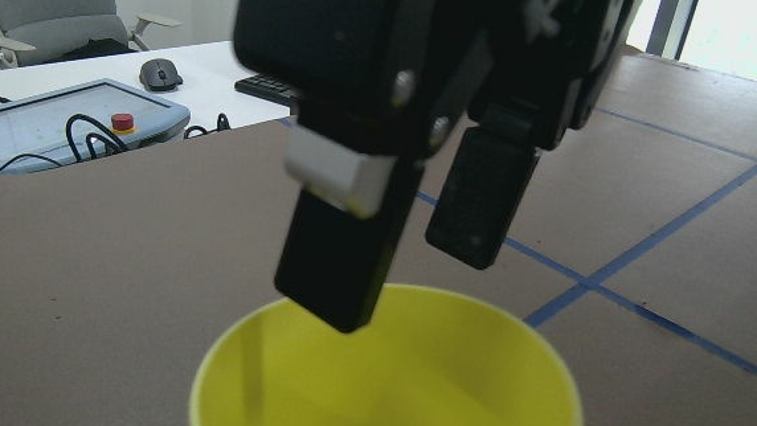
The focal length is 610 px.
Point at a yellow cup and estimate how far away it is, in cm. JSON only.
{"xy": [434, 414], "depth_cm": 15.4}
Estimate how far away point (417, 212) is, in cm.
55.1
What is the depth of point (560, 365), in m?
0.126
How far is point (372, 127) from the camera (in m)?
0.102
